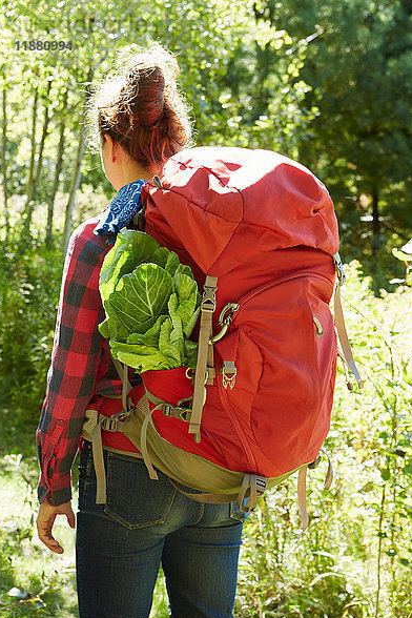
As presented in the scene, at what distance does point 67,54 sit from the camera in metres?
4.59

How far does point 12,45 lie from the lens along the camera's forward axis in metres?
4.04

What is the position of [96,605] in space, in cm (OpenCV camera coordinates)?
(-24, 66, 149)

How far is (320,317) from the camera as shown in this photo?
4.43ft

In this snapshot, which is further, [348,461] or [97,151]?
[348,461]

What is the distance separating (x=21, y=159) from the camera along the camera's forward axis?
10613 millimetres

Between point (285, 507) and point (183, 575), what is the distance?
105cm

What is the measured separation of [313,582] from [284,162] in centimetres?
165

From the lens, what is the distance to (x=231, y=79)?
955 centimetres

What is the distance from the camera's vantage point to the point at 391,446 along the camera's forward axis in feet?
7.33

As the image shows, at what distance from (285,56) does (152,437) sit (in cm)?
917

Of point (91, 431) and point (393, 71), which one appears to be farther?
point (393, 71)

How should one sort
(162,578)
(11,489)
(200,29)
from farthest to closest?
(200,29) > (11,489) > (162,578)

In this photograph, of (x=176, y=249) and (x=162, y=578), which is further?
(x=162, y=578)

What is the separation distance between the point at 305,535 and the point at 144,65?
1.86m

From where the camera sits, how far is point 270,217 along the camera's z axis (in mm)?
1273

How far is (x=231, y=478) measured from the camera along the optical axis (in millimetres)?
1378

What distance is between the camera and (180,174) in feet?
4.35

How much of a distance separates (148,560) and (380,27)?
10459mm

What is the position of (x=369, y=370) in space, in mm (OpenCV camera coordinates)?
(627, 236, 2584)

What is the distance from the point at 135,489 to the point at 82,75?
4.10 metres

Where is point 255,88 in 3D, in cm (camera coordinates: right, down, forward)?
(72, -316, 965)

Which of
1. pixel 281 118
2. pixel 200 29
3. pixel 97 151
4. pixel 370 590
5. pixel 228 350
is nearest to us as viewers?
pixel 228 350
